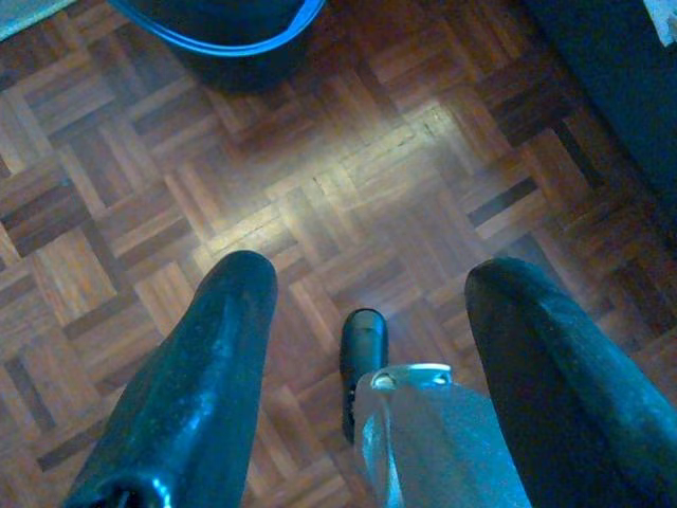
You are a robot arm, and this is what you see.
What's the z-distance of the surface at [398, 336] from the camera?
about 0.645 m
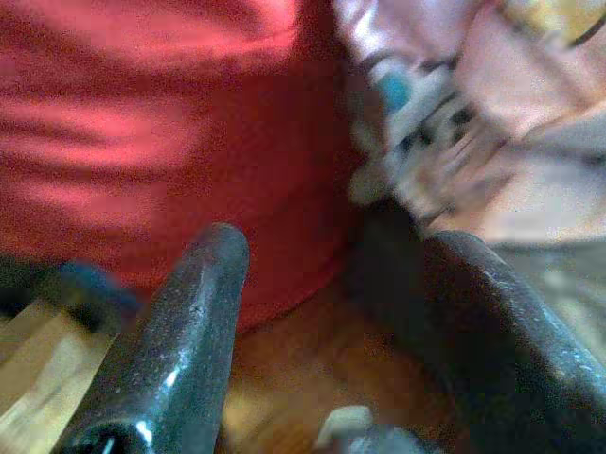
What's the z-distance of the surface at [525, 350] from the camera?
about 0.060 m
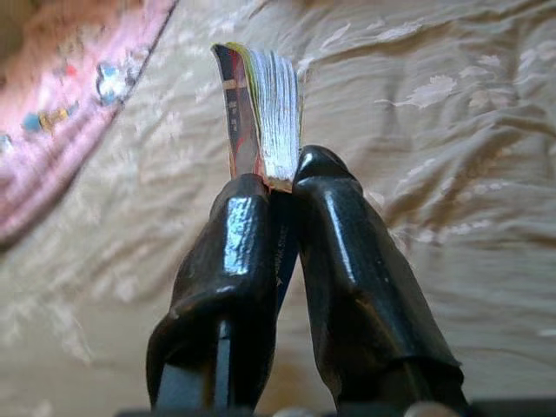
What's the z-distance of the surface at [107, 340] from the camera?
about 0.393 m
